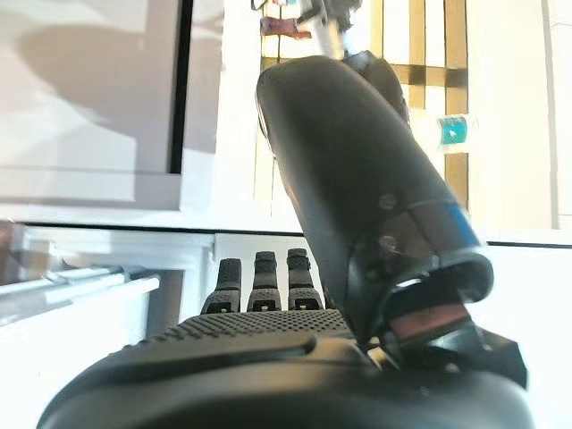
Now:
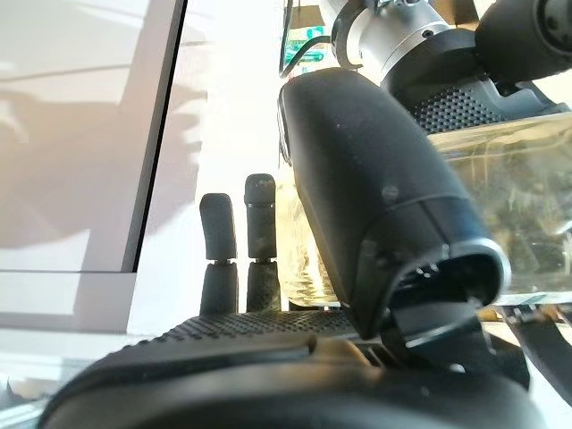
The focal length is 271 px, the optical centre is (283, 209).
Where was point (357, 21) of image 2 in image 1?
out of view
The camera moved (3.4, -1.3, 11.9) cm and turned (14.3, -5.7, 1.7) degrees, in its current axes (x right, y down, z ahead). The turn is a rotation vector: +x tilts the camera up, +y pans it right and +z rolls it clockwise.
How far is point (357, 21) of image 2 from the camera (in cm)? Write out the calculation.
Match in image 1: out of view, so can't triangulate
Depth by eye ≈ 19.7 cm
